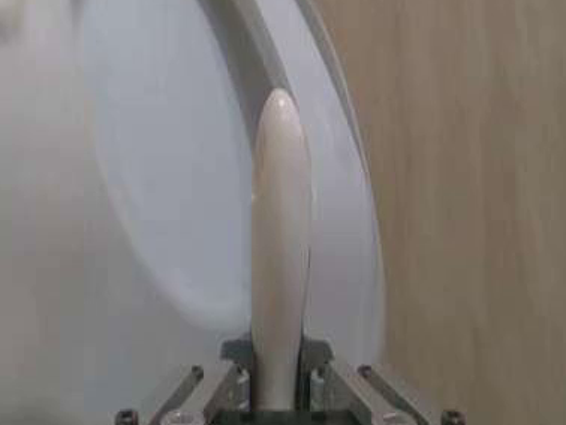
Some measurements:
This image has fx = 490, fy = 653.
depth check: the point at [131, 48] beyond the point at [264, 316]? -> yes
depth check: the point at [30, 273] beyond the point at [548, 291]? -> no
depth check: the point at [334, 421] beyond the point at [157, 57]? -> no
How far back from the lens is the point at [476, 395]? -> 64.9 centimetres, roughly.
